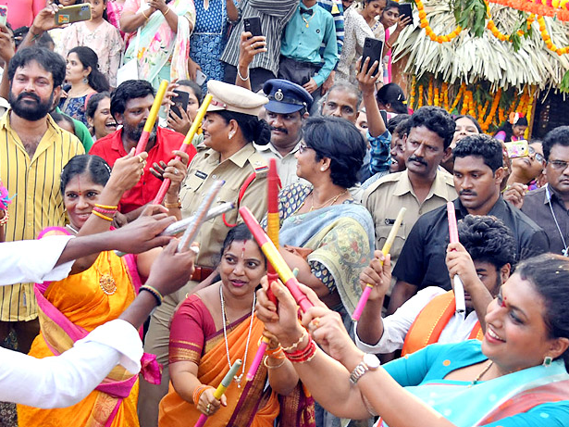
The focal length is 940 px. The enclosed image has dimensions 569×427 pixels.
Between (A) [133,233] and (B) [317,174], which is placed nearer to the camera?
(A) [133,233]

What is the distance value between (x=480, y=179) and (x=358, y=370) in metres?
2.27

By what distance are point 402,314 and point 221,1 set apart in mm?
4445

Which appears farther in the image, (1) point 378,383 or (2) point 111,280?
(2) point 111,280

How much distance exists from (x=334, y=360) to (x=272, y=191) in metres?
0.49

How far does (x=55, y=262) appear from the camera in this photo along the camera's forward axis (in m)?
2.67

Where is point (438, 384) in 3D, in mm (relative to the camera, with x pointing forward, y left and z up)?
(2414, -394, -441)

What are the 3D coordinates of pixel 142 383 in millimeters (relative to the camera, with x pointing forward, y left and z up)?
(4413, 676, -808)

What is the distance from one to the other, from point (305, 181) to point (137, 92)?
1.20m

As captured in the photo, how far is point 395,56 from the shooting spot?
37.6 ft

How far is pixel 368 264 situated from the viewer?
3781 millimetres

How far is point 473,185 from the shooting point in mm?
4180

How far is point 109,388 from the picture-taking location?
11.4ft

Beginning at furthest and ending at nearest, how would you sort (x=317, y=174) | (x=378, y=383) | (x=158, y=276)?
(x=317, y=174)
(x=158, y=276)
(x=378, y=383)

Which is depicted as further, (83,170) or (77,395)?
(83,170)

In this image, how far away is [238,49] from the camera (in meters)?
7.09

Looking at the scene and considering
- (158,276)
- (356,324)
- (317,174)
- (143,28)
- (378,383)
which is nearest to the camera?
(378,383)

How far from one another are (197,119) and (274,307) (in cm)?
101

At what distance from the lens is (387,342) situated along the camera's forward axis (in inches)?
140

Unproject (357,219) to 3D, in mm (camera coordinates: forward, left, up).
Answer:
(3869, -298, -28)

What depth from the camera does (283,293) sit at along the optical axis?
7.48 feet

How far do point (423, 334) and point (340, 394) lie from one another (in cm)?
109

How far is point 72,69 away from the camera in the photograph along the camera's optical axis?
246 inches
